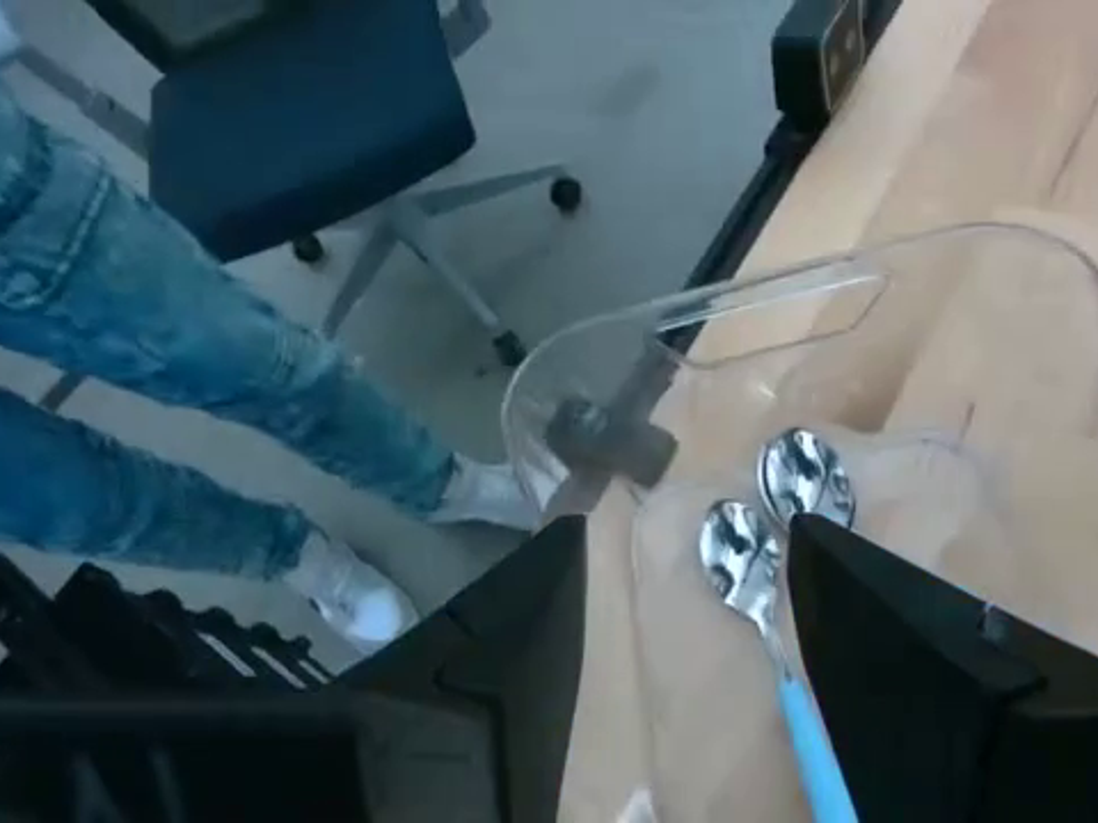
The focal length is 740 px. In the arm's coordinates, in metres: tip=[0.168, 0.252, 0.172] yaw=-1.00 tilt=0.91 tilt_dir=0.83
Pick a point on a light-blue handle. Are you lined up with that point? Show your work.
Light-blue handle: pixel (810, 762)
Spot straight below the gripper: (804, 707)
Error right in the image ≈ 0.001 m
Error up in the image ≈ -0.019 m
Image right, in the arm's axes = (cos(yaw), sin(yaw)) = (cos(-1.00), sin(-1.00)) = (0.540, -0.841)
Image up, in the arm's axes = (-sin(yaw), cos(yaw)) = (0.841, 0.540)
Move = error right * image right + error up * image up = 0.001 * (0.540, -0.841) + (-0.019) * (0.841, 0.540) = (-0.015, -0.011) m
New position = tip + move = (0.168, 0.252) + (-0.015, -0.011) = (0.153, 0.241) m
Length of the move = sqrt((-0.015)^2 + (-0.011)^2) = 0.019 m
Lined up (within 0.02 m)? 0.019 < 0.02, so yes
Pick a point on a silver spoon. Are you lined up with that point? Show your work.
Silver spoon: pixel (801, 469)
Spot straight below the gripper: (804, 707)
Error right in the image ≈ 0.011 m
Error up in the image ≈ 0.081 m
Image right, in the arm's axes = (cos(yaw), sin(yaw)) = (cos(-1.00), sin(-1.00)) = (0.540, -0.841)
Image up, in the arm's axes = (-sin(yaw), cos(yaw)) = (0.841, 0.540)
Move = error right * image right + error up * image up = 0.011 * (0.540, -0.841) + 0.081 * (0.841, 0.540) = (0.074, 0.034) m
New position = tip + move = (0.168, 0.252) + (0.074, 0.034) = (0.242, 0.286) m
Length of the move = sqrt(0.074^2 + 0.034^2) = 0.081 m
Lined up (within 0.02 m)? 0.081 >= 0.02, so no
